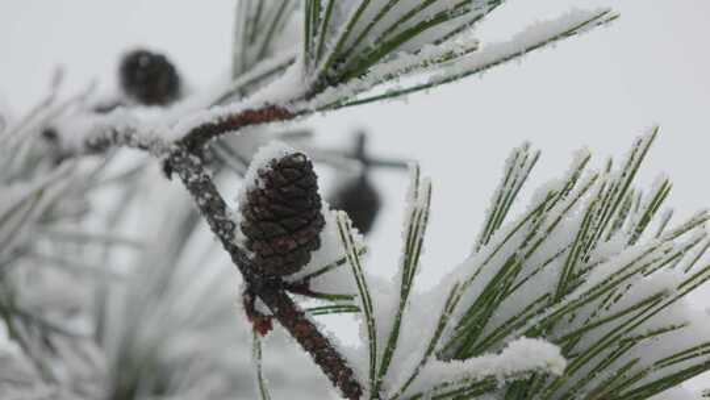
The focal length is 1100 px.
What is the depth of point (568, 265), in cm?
37.8
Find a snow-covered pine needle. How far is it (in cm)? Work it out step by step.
Location: (462, 62)
Endpoints: (314, 104), (617, 15)
Size in pixels = √((617 − 314)² + (104 − 15)²) = 316 px
Real size ≈ 11.4 cm
Distance = focal length × real size / size in pixels = 1100 × 11.4 / 316 = 39.7 cm
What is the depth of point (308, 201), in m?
0.395
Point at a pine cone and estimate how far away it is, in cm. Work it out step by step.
Location: (283, 215)
Endpoints: (276, 274), (289, 154)
Size in pixels = √((289 − 276)² + (274 − 154)²) = 121 px
Real size ≈ 4.3 cm
Distance = focal length × real size / size in pixels = 1100 × 4.3 / 121 = 39.1 cm
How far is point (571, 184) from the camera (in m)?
0.374
